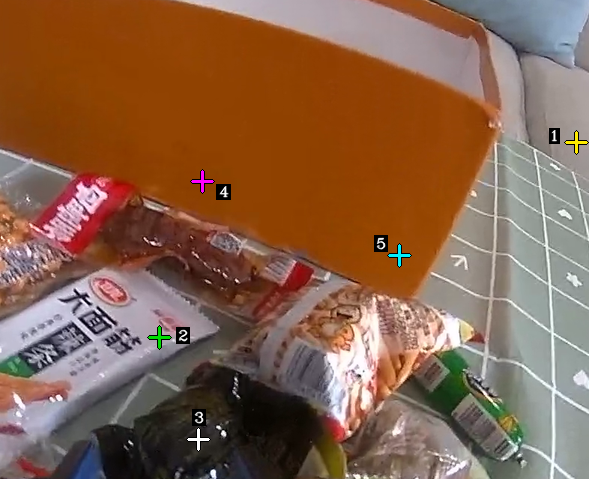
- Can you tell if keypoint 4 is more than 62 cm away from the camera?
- no
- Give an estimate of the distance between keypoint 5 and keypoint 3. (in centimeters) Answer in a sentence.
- I get 15.6 cm.
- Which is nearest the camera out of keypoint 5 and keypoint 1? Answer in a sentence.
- The nearer one is keypoint 5.
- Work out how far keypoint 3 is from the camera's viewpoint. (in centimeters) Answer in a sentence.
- Its depth is about 15.6 cm.
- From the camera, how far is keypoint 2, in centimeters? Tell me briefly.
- Approximately 22.1 cm.
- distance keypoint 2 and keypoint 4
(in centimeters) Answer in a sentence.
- They're about 9.8 cm apart.
